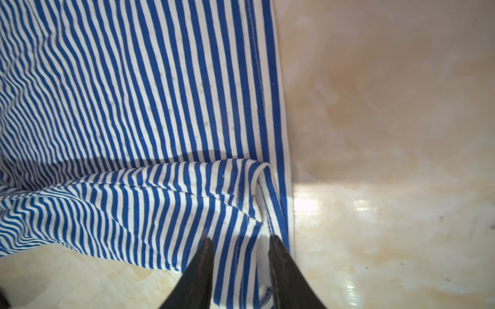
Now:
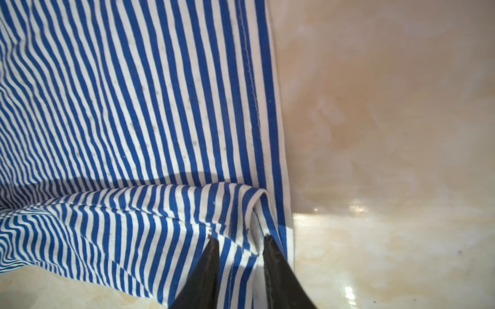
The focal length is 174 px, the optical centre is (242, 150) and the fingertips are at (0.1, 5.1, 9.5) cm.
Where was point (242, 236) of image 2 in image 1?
[248, 203]
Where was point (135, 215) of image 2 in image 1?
[151, 190]
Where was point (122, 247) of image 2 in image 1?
[140, 219]
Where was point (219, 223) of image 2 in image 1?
[228, 193]
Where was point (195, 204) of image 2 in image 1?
[206, 178]
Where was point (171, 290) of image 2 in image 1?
[184, 254]
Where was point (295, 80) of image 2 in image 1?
[295, 65]
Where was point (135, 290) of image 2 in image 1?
[148, 264]
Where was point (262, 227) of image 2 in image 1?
[265, 199]
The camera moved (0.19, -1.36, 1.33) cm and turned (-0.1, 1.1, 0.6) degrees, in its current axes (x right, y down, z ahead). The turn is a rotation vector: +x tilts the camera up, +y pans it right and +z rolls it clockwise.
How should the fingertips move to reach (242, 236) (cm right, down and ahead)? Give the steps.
Same point in image 1: (248, 203)
Lens distortion: small
With the camera's turn undone = (248, 203) rotated by (0.1, -1.1, -0.6) degrees = (245, 203)
Parallax in y = 203 - 236 = -33 px
Pixels from centre = 203 - 150 = 53 px
Depth = (focal length * move down - pixels from centre * move ahead) / parallax = (174 * (-1.36) - 53 * 1.33) / (-33) = (-236.64 - 70.49) / (-33) = -307.13 / (-33) = 9.3 cm
Right of the camera ~ 0.0 cm
Down from the camera ~ 4.3 cm
From the fingertips = (right, down, depth) - fingertips = (0.0, 4.3, 9.3) - (0.1, 5.1, 9.5) = (-0.1, -0.8, -0.2) cm
Between the fingers? yes
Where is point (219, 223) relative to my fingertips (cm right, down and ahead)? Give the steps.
Same point in image 1: (228, 193)
Lens distortion: small
With the camera's turn undone = (228, 193) rotated by (0.1, -1.1, -0.6) degrees = (225, 193)
Parallax in y = 193 - 223 = -30 px
Pixels from centre = 193 - 150 = 43 px
Depth = (focal length * move down - pixels from centre * move ahead) / parallax = (174 * (-1.36) - 43 * 1.33) / (-30) = (-236.64 - 57.19) / (-30) = -293.83 / (-30) = 9.8 cm
Right of the camera ~ -1.3 cm
Down from the camera ~ 3.8 cm
From the fingertips = (right, down, depth) - fingertips = (-1.3, 3.8, 9.8) - (0.1, 5.1, 9.5) = (-1.4, -1.3, 0.3) cm
Between the fingers? maybe
